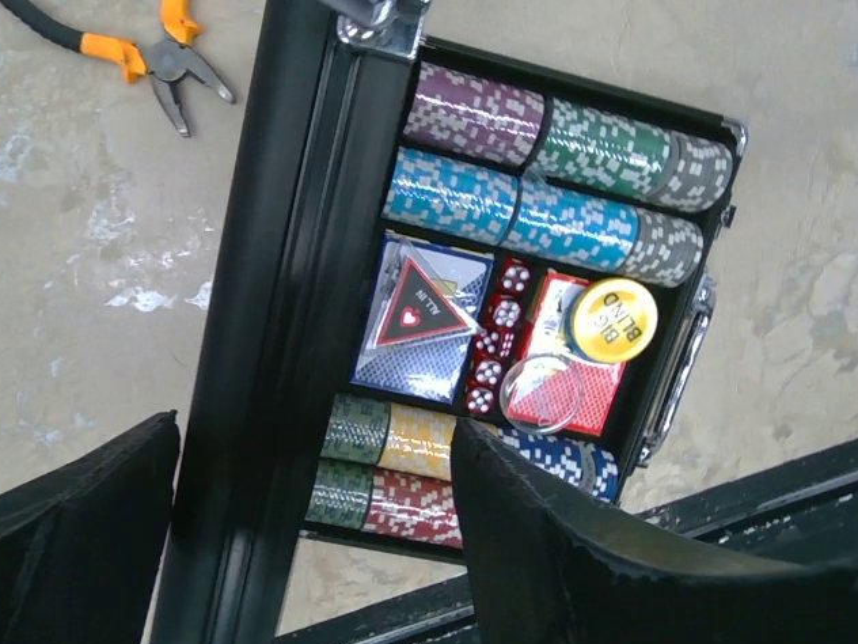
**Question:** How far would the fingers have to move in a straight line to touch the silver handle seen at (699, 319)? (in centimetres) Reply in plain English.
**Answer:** The silver handle seen at (699, 319) is 32.5 cm away.

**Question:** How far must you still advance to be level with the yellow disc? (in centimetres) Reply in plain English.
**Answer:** Around 14.5 cm forward.

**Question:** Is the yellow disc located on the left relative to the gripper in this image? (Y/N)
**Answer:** N

